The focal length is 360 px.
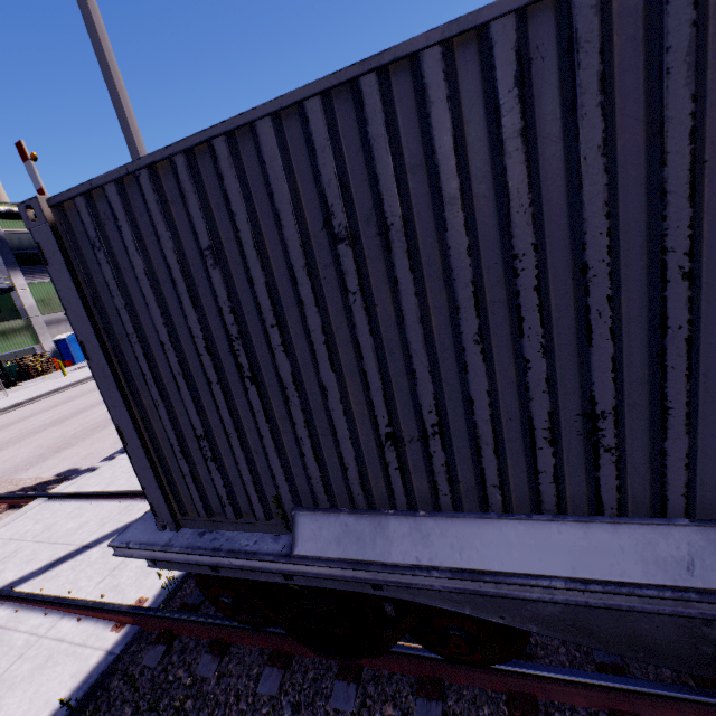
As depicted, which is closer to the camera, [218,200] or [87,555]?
[218,200]

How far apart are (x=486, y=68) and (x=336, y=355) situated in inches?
58.5

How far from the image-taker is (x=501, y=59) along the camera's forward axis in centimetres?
144

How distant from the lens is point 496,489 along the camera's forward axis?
2039mm

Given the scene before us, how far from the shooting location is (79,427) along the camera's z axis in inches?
519

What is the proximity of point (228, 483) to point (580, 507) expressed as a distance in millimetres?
2328

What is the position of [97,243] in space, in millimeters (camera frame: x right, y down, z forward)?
(-1707, -753, 2350)

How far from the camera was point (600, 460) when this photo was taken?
1813 millimetres

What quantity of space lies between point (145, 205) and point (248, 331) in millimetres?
965

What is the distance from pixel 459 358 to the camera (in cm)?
189

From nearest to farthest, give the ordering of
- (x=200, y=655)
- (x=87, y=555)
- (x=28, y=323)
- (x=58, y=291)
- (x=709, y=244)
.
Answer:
(x=709, y=244) < (x=58, y=291) < (x=200, y=655) < (x=87, y=555) < (x=28, y=323)

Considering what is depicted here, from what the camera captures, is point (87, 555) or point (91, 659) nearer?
point (91, 659)

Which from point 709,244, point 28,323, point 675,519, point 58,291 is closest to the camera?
point 709,244

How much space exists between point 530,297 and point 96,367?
2.94 meters

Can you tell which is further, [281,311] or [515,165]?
[281,311]

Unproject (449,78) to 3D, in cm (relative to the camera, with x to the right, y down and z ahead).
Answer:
(39, -118, 152)

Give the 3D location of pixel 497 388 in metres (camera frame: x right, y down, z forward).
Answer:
(0.74, 0.16, 1.89)

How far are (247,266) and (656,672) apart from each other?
398 cm

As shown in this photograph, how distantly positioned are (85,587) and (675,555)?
248 inches

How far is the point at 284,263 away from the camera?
6.66ft

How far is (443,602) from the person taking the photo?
2318 mm

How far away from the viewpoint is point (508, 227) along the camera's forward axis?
5.31 feet

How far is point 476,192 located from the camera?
5.37 ft
